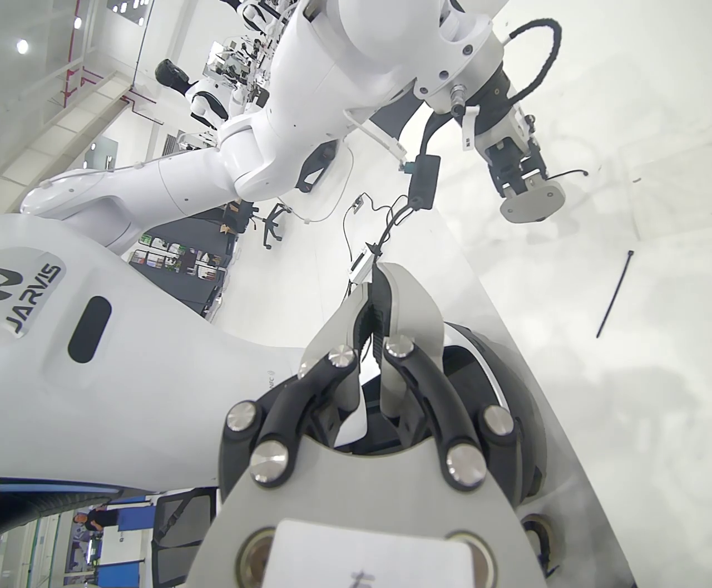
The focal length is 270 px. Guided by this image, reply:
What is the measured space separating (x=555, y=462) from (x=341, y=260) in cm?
152.1

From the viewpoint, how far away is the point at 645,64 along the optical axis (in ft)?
0.97

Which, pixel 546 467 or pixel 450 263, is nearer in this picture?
pixel 546 467

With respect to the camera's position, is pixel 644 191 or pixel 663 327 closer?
pixel 663 327

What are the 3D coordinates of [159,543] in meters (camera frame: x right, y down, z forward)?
(-1.330, 1.671, 1.516)

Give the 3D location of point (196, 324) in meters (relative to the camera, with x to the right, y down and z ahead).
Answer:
(-0.234, 0.059, 0.359)

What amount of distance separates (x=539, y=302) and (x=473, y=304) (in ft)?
2.72

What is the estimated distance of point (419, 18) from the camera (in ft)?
0.57

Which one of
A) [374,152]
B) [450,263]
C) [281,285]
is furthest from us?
[281,285]

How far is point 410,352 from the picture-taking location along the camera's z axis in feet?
0.27

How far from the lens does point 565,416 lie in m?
0.27

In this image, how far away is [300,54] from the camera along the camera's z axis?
21.8cm

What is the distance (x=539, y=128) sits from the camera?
0.38 meters

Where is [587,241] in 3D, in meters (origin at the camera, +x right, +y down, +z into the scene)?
(0.254, -0.046, 0.303)

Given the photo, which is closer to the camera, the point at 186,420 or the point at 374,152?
the point at 186,420

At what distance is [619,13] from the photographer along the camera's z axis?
0.33 meters

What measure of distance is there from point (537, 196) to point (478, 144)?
0.256 ft

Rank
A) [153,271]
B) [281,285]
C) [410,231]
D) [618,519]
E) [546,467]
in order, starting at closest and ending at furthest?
[618,519] → [546,467] → [410,231] → [281,285] → [153,271]

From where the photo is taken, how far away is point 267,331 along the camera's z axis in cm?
255.0

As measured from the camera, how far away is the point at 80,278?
0.770 ft

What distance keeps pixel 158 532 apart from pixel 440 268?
8.015 ft

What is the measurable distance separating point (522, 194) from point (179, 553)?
2611 millimetres

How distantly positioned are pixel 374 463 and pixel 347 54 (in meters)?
0.28
